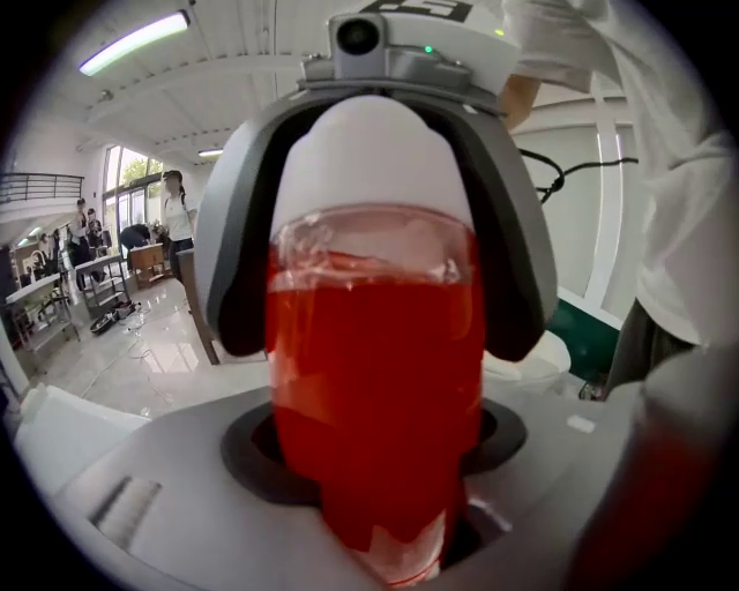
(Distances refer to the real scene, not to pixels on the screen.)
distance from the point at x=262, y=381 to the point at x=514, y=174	329 cm
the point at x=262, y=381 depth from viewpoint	83 cm
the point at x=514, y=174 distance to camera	161 cm
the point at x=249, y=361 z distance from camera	94 cm
